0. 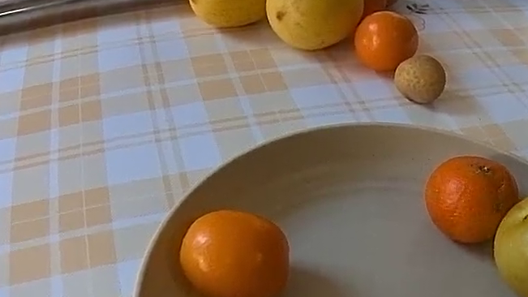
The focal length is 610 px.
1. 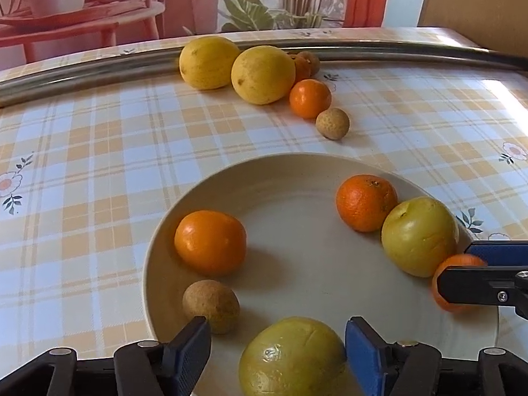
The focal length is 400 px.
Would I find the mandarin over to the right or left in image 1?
right

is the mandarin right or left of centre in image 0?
right

